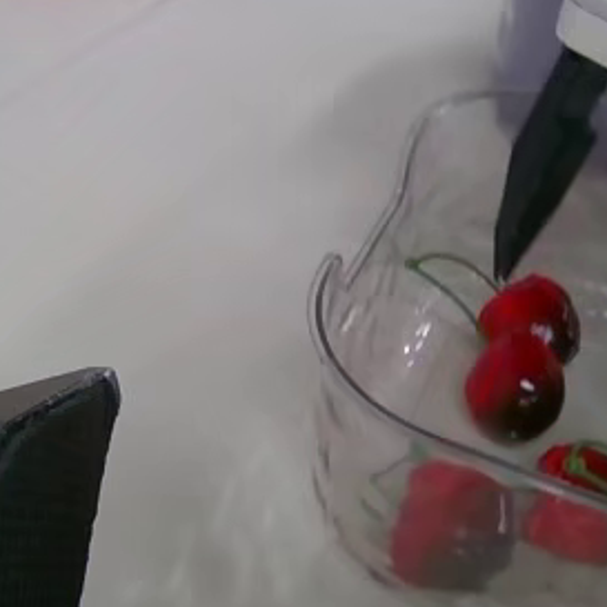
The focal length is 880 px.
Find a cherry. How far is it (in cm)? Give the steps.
Location: (514, 387)
Edges: (491, 341), (538, 435)
Apparent size = sqrt((538 - 491)**2 + (435 - 341)**2) = 105 px
Actual size ~ 3.1 cm
Distance from the camera = focal length * actual size / apparent size = 880 * 3.1 / 105 = 26.0 cm
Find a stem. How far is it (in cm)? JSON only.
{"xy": [410, 263], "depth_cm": 31.3}
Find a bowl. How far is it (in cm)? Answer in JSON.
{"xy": [374, 481], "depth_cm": 22.8}
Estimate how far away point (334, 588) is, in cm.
22.3
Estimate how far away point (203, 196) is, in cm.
33.9
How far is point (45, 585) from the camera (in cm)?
7.6
